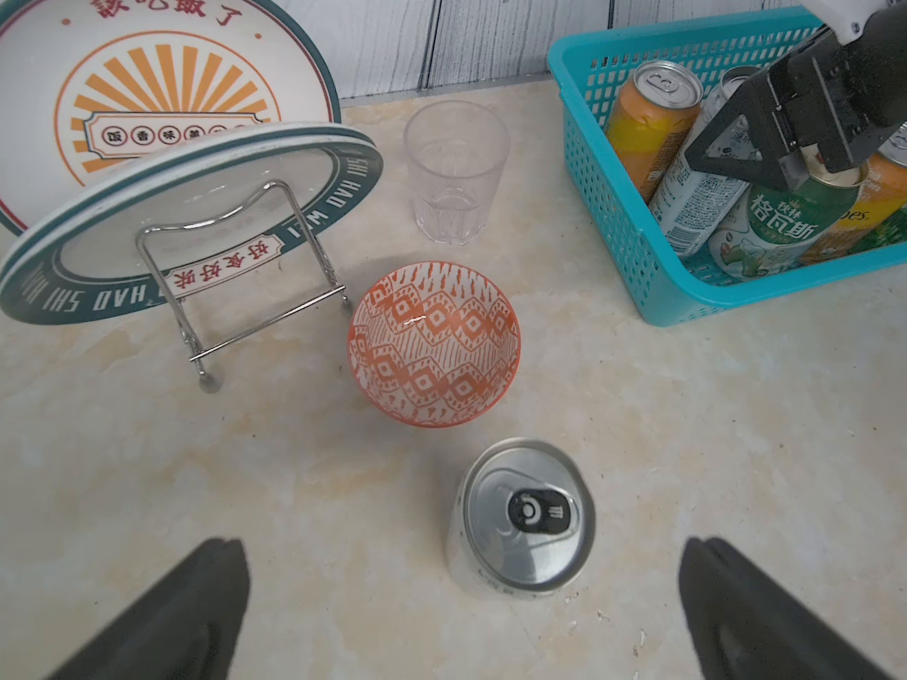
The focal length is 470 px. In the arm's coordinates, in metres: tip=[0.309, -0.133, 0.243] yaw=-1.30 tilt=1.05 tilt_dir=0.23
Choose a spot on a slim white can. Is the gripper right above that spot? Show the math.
Slim white can: at (520, 516)
Where the gripper would land: (423, 595)
Error right in the image ≈ 0.034 m
Error up in the image ≈ 0.021 m
Image right, in the arm's axes = (cos(yaw), sin(yaw)) = (cos(-1.30), sin(-1.30)) = (0.267, -0.964)
Image up, in the arm's axes = (-sin(yaw), cos(yaw)) = (0.964, 0.267)
Move = error right * image right + error up * image up = 0.034 * (0.267, -0.964) + 0.021 * (0.964, 0.267) = (0.029, -0.027) m
Goal = tip + move = (0.309, -0.133) + (0.029, -0.027) = (0.338, -0.160) m
Distance to move = sqrt(0.029^2 + (-0.027)^2) = 0.040 m
Lined up (within 0.02 m)? 0.040 >= 0.02, so no
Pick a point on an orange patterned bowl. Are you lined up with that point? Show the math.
Orange patterned bowl: at (434, 344)
Where the gripper would land: (423, 595)
Error right in the image ≈ 0.006 m
Error up in the image ≈ 0.151 m
Image right, in the arm's axes = (cos(yaw), sin(yaw)) = (cos(-1.30), sin(-1.30)) = (0.267, -0.964)
Image up, in the arm's axes = (-sin(yaw), cos(yaw)) = (0.964, 0.267)
Move = error right * image right + error up * image up = 0.006 * (0.267, -0.964) + 0.151 * (0.964, 0.267) = (0.147, 0.035) m
Goal = tip + move = (0.309, -0.133) + (0.147, 0.035) = (0.456, -0.098) m
Distance to move = sqrt(0.147^2 + 0.035^2) = 0.151 m
Lined up (within 0.02 m)? 0.151 >= 0.02, so no
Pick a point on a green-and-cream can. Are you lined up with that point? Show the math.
Green-and-cream can: at (780, 232)
Where the gripper would land: (423, 595)
Error right in the image ≈ 0.261 m
Error up in the image ≈ 0.215 m
Image right, in the arm's axes = (cos(yaw), sin(yaw)) = (cos(-1.30), sin(-1.30)) = (0.267, -0.964)
Image up, in the arm's axes = (-sin(yaw), cos(yaw)) = (0.964, 0.267)
Move = error right * image right + error up * image up = 0.261 * (0.267, -0.964) + 0.215 * (0.964, 0.267) = (0.277, -0.194) m
Goal = tip + move = (0.309, -0.133) + (0.277, -0.194) = (0.586, -0.327) m
Distance to move = sqrt(0.277^2 + (-0.194)^2) = 0.338 m
Lined up (within 0.02 m)? 0.338 >= 0.02, so no
